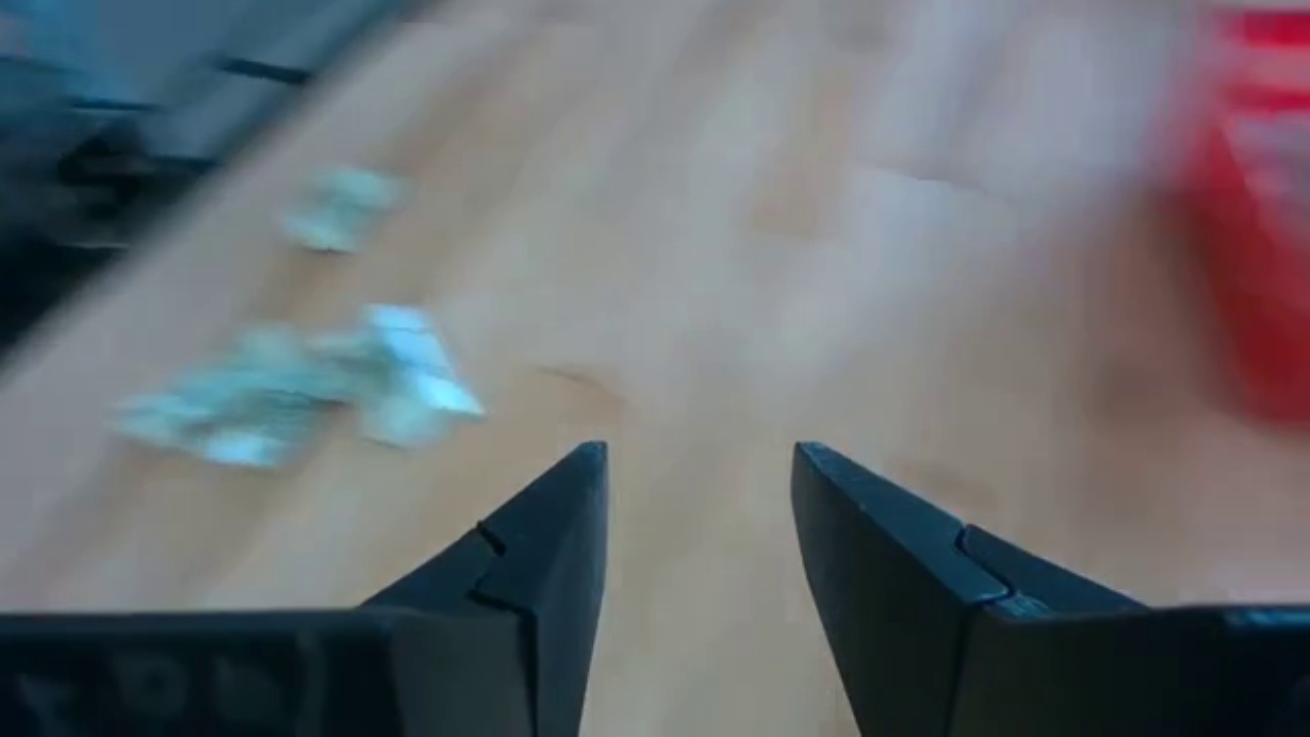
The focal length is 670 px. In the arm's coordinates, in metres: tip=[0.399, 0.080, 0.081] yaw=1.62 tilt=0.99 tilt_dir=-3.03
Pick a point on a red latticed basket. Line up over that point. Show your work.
Red latticed basket: at (1249, 166)
Spot straight below the gripper: (723, 626)
Gap right in the picture ≈ 0.164 m
Gap up in the picture ≈ 0.113 m
Picture right, in the arm's axes = (cos(yaw), sin(yaw)) = (cos(1.62), sin(1.62)) = (-0.049, 0.999)
Picture up, in the arm's axes = (-sin(yaw), cos(yaw)) = (-0.999, -0.049)
Move = gap right * picture right + gap up * picture up = 0.164 * (-0.049, 0.999) + 0.113 * (-0.999, -0.049) = (-0.121, 0.158) m
Goal = tip + move = (0.399, 0.080) + (-0.121, 0.158) = (0.278, 0.238) m
Length of the move = sqrt((-0.121)^2 + 0.158^2) = 0.199 m
Lined up already (within 0.02 m)? 0.199 >= 0.02, so no
